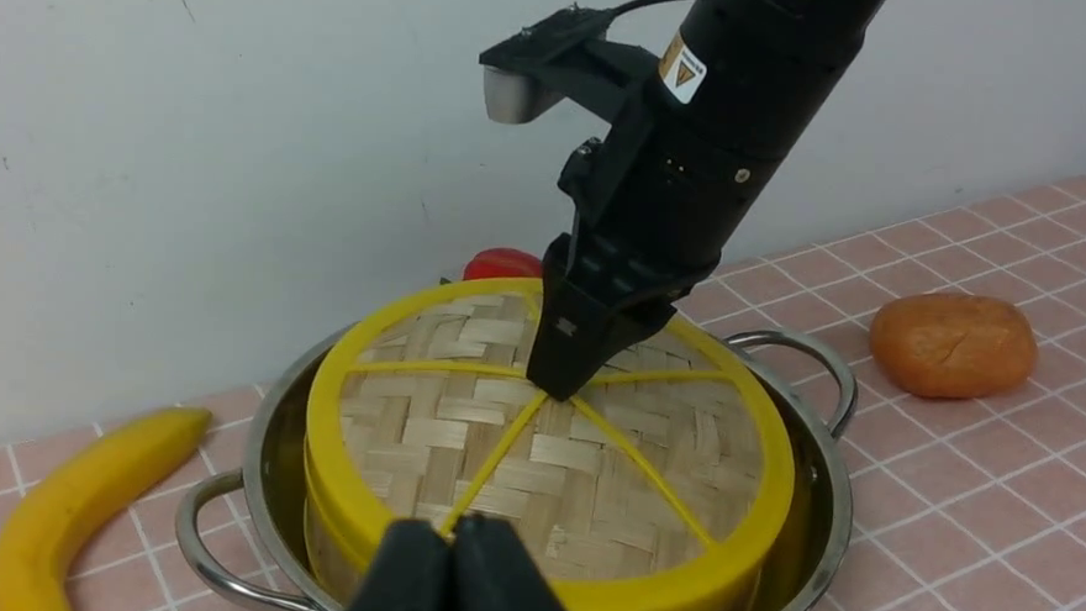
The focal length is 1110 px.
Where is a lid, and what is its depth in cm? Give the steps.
Pixel: (637, 475)
Edge pixels: (314, 382), (781, 523)
Span in the image = √((781 − 314)² + (523 − 382)²) = 488 px
True span ≈ 21.1 cm
Distance from the camera = focal length × true span / span in the image = 1110 × 21.1 / 488 = 48.0 cm
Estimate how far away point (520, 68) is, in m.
0.423
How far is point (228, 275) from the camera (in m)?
0.628
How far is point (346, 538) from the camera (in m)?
0.448
